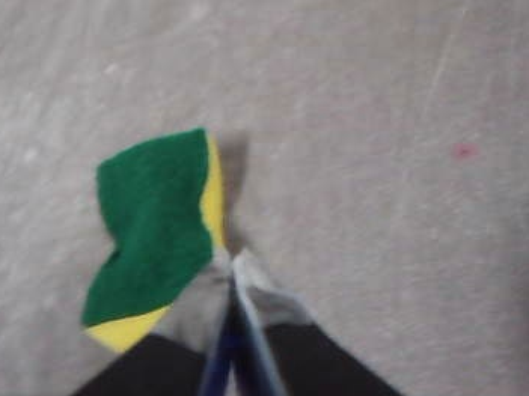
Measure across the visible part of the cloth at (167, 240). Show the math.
Actual size ≈ 5.8 cm
Edges: (110, 235), (225, 247)
Size in pixels = √((225 - 110)² + (247 - 235)²) = 116 px
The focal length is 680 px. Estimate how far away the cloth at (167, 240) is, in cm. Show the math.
Depth = focal length · actual size / size in pixels = 680 · 5.8 / 116 = 34.0 cm
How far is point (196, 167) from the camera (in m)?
0.338
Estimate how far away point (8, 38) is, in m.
0.599
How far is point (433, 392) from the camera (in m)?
0.249
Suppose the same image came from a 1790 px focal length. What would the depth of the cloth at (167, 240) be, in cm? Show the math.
Depth = focal length · actual size / size in pixels = 1790 · 5.8 / 116 = 89.5 cm
